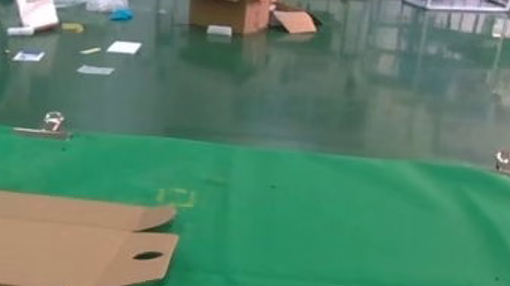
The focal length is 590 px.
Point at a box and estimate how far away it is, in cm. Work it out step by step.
Location: (231, 2)
Edges: (190, 0), (270, 7)
Size in the image = √((270 − 190)² + (7 − 0)²) = 80 px
Actual size ≈ 56.5 cm
Depth = focal length × actual size ÷ size in the image = 590 × 56.5 ÷ 80 = 416.7 cm
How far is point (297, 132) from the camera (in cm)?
272.3
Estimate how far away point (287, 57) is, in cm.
370.8
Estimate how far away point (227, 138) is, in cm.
262.7
